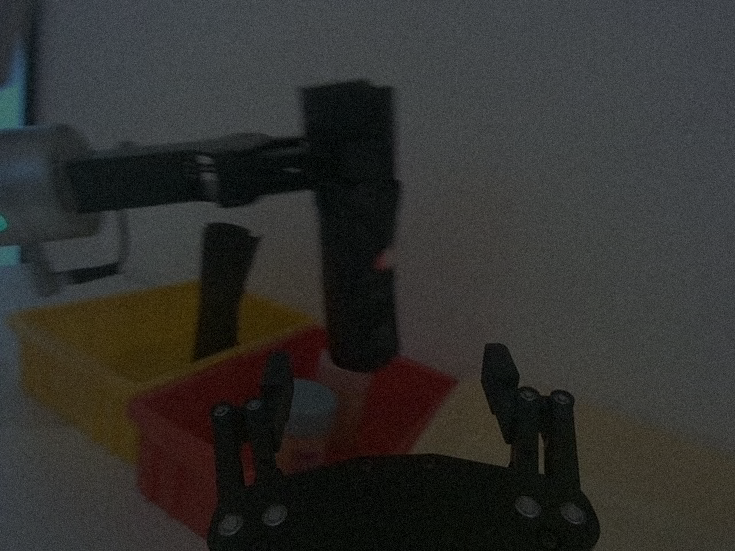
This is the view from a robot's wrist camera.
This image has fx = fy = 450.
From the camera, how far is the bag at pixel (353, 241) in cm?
~23.6 centimeters.
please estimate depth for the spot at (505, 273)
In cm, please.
~44.1 centimeters.
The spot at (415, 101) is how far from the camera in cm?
~45.5 centimeters.
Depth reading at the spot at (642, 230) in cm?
~37.5 centimeters.
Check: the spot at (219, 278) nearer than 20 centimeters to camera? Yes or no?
No.
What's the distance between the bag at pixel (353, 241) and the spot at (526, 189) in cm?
~24.5 centimeters.
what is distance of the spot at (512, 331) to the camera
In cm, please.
~44.7 centimeters.
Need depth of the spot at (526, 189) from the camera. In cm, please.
~41.6 centimeters.
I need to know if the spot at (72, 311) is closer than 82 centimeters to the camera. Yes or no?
Yes.
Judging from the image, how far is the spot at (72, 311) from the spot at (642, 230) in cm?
~52.2 centimeters.
